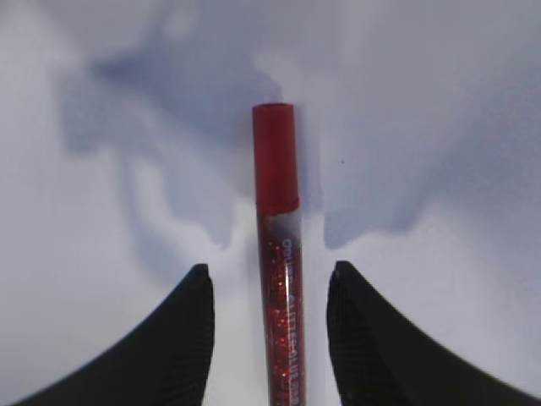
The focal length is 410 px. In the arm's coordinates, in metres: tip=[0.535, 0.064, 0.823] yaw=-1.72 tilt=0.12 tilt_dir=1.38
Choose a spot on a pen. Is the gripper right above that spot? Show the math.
Pen: pixel (278, 255)
Going straight down, the gripper lands at: (272, 249)
Gap right in the picture ≈ 0.002 m
Gap up in the picture ≈ -0.002 m
Picture right, in the arm's axes = (cos(yaw), sin(yaw)) = (cos(-1.72), sin(-1.72)) = (-0.149, -0.989)
Picture up, in the arm's axes = (-sin(yaw), cos(yaw)) = (0.989, -0.149)
Move = gap right × picture right + gap up × picture up = 0.002 × (-0.149, -0.989) + (-0.002) × (0.989, -0.149) = (-0.002, -0.002) m
Goal = tip + move = (0.535, 0.064) + (-0.002, -0.002) = (0.533, 0.062) m
Length of the move = √((-0.002)² + (-0.002)²) = 0.003 m
Lined up (within 0.02 m)? 0.003 < 0.02, so yes
